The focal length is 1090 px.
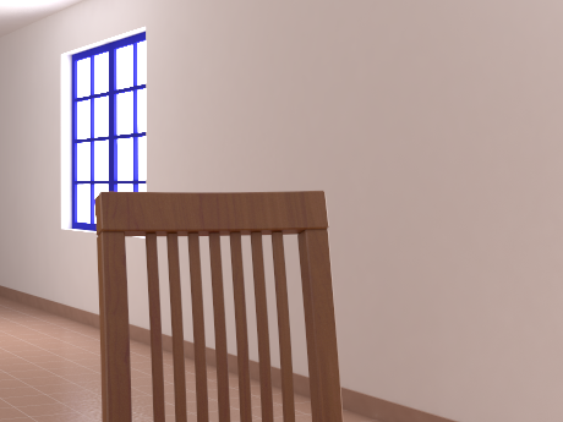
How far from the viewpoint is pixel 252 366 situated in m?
6.02

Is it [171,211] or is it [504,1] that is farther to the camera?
[504,1]

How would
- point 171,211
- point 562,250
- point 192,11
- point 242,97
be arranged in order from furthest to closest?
point 192,11 → point 242,97 → point 562,250 → point 171,211

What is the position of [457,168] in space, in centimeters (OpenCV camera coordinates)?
(71, -18, 457)

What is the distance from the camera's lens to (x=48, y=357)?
261 inches

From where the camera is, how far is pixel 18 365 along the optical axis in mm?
6330

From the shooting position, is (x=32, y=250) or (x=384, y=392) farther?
(x=32, y=250)

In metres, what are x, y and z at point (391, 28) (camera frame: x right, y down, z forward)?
(0.49, -0.82, 4.93)

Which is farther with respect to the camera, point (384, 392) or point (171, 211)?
point (384, 392)

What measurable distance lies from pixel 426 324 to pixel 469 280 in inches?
13.5

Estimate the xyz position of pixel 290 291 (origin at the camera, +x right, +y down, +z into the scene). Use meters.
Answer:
(0.04, 0.42, 5.70)

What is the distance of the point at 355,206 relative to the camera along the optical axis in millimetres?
5184

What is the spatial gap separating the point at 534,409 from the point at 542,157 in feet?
3.09

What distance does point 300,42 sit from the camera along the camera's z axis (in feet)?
18.3

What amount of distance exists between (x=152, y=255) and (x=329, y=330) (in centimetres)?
27

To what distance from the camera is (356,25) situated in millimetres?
5153

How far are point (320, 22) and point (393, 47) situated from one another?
623mm

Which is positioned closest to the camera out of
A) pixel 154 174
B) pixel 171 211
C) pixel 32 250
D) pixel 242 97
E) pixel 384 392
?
pixel 171 211

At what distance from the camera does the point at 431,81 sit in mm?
4696

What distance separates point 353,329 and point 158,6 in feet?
9.46

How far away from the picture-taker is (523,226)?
167 inches

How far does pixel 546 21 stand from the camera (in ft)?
13.5

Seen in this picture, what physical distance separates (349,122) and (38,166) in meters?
4.69
